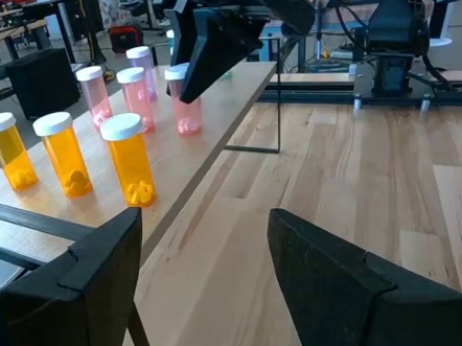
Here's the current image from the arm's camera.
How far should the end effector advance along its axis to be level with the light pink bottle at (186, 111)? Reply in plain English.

Measured along the approach axis, the fingertips are short of the light pink bottle at (186, 111) by 217 mm.

